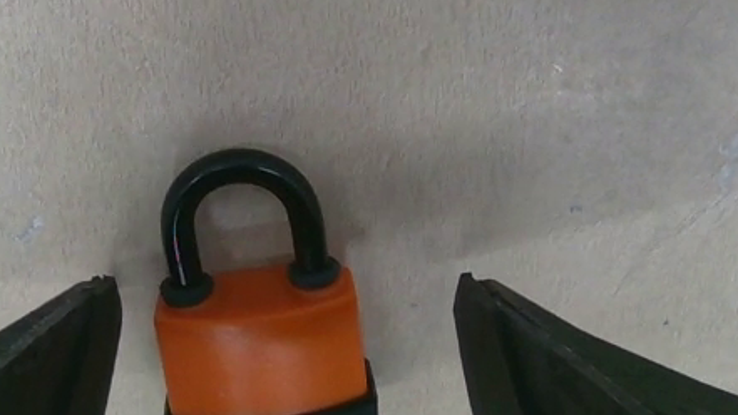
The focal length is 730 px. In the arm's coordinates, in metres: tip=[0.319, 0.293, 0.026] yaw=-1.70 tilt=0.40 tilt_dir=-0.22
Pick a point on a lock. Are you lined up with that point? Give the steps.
Lock: at (268, 414)
Spot straight below the gripper: (289, 285)
Offset right in the image: about -0.005 m
Offset up in the image: about -0.026 m
Image right, in the arm's axes = (cos(yaw), sin(yaw)) = (cos(-1.70), sin(-1.70)) = (-0.129, -0.992)
Image up, in the arm's axes = (-sin(yaw), cos(yaw)) = (0.992, -0.129)
Move = offset right * image right + offset up * image up = -0.005 * (-0.129, -0.992) + (-0.026) * (0.992, -0.129) = (-0.025, 0.008) m
Goal = tip + move = (0.319, 0.293) + (-0.025, 0.008) = (0.294, 0.301) m
Length of the move = sqrt((-0.025)^2 + 0.008^2) = 0.026 m
Lined up (within 0.02 m)? 0.026 >= 0.02, so no
